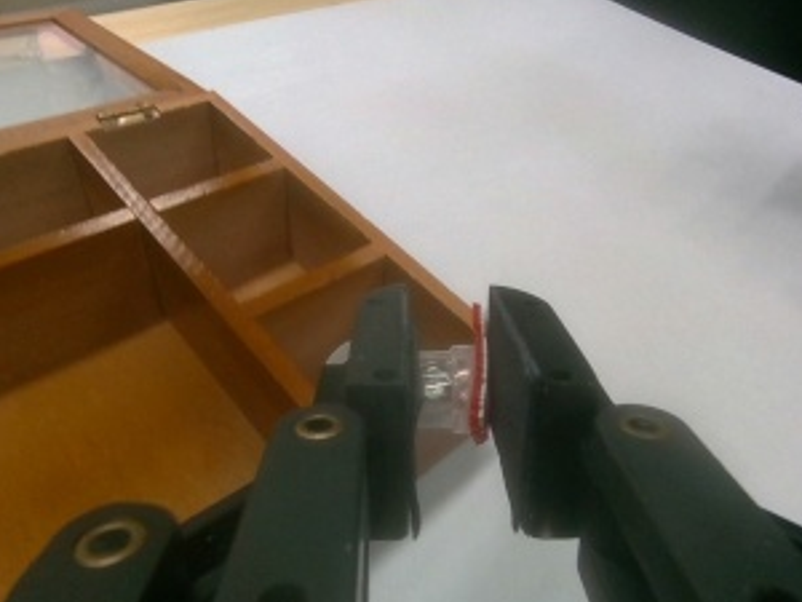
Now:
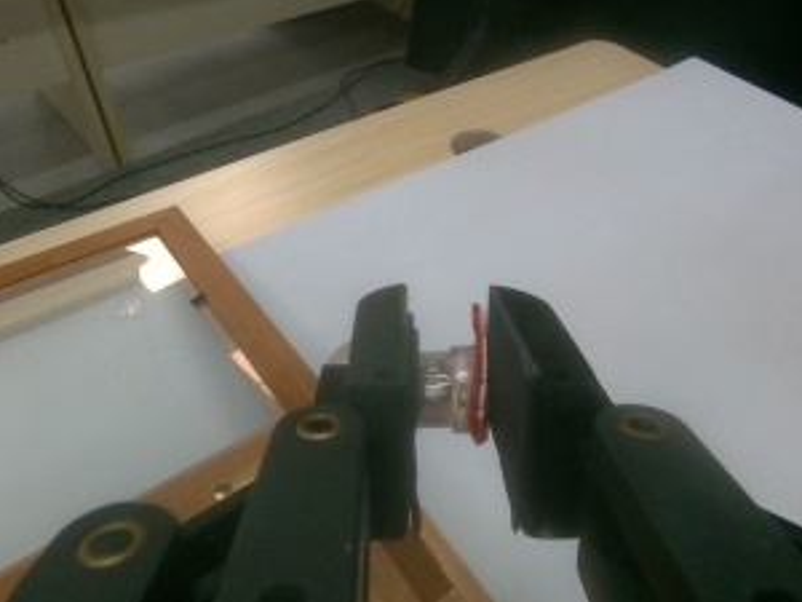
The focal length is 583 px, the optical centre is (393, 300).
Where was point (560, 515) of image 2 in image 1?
on the gripper
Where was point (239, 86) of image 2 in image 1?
hidden
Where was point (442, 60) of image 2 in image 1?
hidden
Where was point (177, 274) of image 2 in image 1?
[72, 44]
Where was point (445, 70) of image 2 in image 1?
hidden
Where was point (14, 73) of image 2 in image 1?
out of view
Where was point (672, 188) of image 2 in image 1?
[501, 38]
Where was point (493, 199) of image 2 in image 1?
[352, 33]
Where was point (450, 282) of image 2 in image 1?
[310, 75]
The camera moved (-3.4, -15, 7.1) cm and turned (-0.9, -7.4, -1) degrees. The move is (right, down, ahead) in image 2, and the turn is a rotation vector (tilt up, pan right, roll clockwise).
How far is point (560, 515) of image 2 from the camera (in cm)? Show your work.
Match in image 1: it moves with the camera, so can't triangulate
Depth: about 7.7 cm
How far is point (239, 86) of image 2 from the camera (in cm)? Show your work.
Match in image 1: hidden, so can't triangulate
Depth: about 171.7 cm
